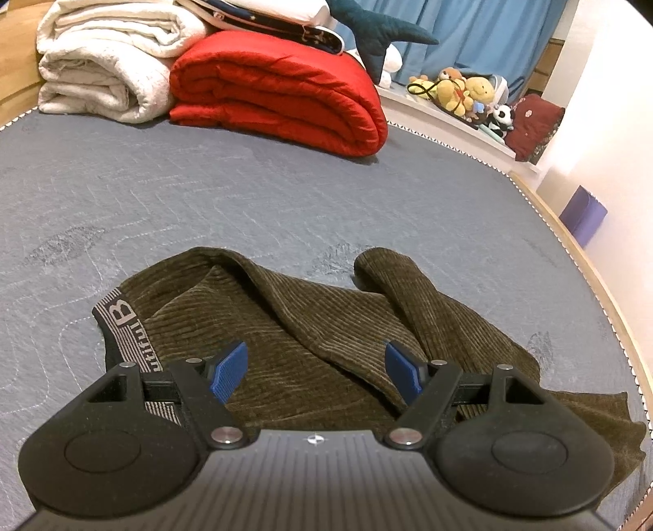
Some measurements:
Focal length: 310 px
closest to cam between pixel (559, 188) and the red quilt at (282, 90)? Return JSON. Answer: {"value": "red quilt at (282, 90)"}
Taking 30 cm as the threshold, is pixel (196, 27) beyond it from the camera? Return JSON. Answer: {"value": true}
Does the grey mattress at (203, 196) sit beyond the 29 cm mark from the camera? Return JSON. Answer: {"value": true}
What is the range offset of pixel (91, 114) behind pixel (480, 305), in centimetres? Return JSON. Answer: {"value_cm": 13.8}
